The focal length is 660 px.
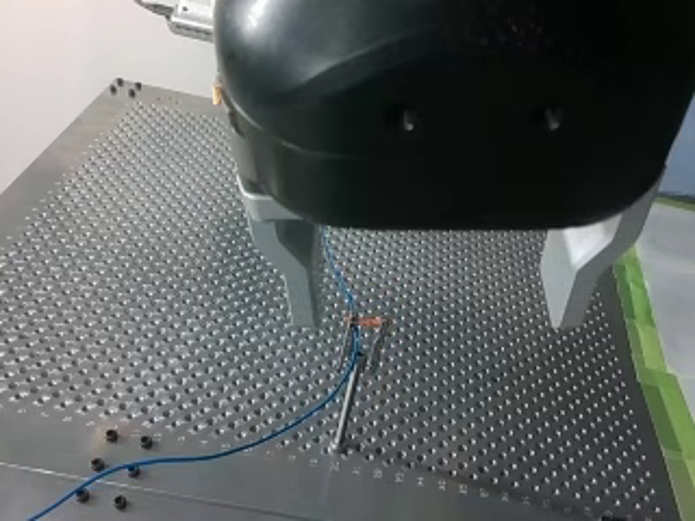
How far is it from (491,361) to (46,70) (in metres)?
1.36

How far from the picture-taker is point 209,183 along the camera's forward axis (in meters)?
0.92

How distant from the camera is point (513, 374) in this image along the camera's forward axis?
2.366 feet

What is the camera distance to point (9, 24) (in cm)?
156.2

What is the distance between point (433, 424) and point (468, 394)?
6.2 cm

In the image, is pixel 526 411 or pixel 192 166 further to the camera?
pixel 192 166

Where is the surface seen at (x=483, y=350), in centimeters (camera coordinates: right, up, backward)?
(15.5, -10.3, -74.5)

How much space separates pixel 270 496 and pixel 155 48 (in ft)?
4.11

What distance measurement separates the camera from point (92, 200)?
0.85m

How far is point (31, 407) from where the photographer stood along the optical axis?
0.60 m

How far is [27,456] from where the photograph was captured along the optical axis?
0.56 metres

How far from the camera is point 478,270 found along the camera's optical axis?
864mm

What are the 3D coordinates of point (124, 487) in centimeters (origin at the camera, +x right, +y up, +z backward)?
(-18.3, -18.8, -55.2)

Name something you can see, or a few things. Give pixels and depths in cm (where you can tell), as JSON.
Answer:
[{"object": "table", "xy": [81, 270], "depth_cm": 75.0}, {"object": "orange clip", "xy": [365, 322]}, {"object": "thin post", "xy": [348, 396], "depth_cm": 58.5}, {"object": "blue cable", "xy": [244, 448]}]

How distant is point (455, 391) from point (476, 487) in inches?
4.47

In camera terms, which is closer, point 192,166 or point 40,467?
point 40,467

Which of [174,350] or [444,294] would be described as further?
[444,294]

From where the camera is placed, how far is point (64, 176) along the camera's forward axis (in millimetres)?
882
